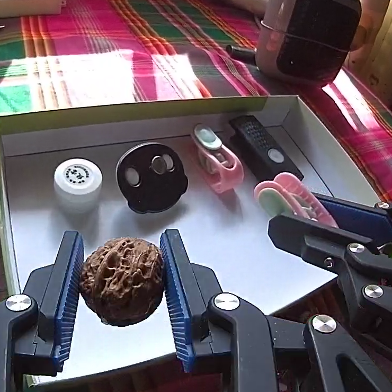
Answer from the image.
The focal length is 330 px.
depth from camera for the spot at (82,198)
I'd estimate 0.169 m.

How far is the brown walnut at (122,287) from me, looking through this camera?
0.097 m from the camera.

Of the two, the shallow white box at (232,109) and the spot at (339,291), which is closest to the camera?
The spot at (339,291), by the look of it.

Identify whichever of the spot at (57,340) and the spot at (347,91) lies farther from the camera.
Probably the spot at (347,91).

